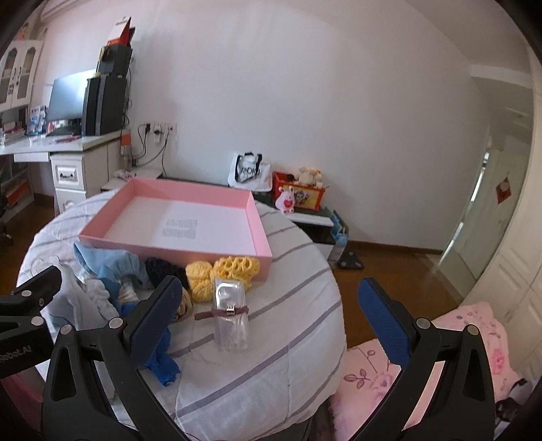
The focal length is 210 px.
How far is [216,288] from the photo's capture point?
0.208 m

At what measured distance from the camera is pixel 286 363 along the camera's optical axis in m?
0.186

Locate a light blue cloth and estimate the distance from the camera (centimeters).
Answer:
[112, 263], 17.7 centimeters

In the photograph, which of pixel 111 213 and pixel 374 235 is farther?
pixel 374 235

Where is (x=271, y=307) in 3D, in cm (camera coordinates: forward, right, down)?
(25.6, 0.2, 11.5)

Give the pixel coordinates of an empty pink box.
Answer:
(176,246)

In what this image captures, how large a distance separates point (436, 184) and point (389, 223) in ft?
2.315

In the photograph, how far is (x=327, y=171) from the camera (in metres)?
1.458

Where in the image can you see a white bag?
(249, 171)

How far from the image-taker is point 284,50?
99.9cm

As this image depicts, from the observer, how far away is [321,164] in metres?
1.426

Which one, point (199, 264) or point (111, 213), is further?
point (111, 213)

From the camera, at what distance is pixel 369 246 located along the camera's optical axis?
187.5 cm

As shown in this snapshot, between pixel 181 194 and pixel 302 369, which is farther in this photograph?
pixel 181 194

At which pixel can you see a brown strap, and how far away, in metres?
(231,313), 0.193 metres

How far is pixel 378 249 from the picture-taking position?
1.961 meters

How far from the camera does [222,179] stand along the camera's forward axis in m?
1.389

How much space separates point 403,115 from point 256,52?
1.194m

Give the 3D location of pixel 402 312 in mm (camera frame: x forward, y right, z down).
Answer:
(69, 57, 40)

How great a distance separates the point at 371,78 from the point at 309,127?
0.630 m

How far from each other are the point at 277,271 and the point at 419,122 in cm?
182.4

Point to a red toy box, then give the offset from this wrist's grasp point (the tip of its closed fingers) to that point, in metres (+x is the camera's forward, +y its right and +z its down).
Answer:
[300, 193], offset (1.196, 0.196, -0.196)
